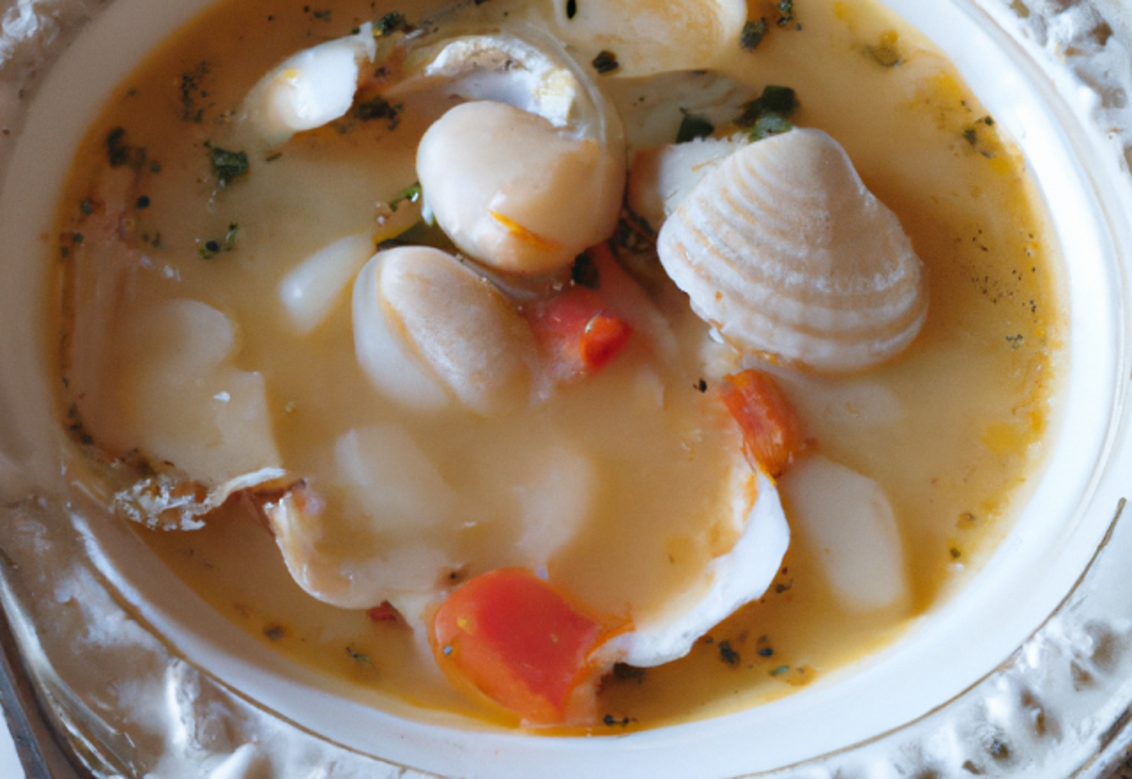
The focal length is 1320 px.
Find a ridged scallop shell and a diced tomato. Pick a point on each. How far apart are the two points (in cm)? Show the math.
Ridged scallop shell: pixel (796, 257), depth ≈ 19.5 cm
Diced tomato: pixel (520, 643), depth ≈ 19.3 cm
Difference in the image plane ≈ 7.0 cm
Depth difference = 19.5 - 19.3 = 0.2 cm
Straight-line distance = √(difference in the image plane² + depth difference²) = √(7.0² + 0.2²) = 7.0 cm
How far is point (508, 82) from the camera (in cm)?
21.1
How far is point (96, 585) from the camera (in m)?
0.187
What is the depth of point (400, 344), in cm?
19.8
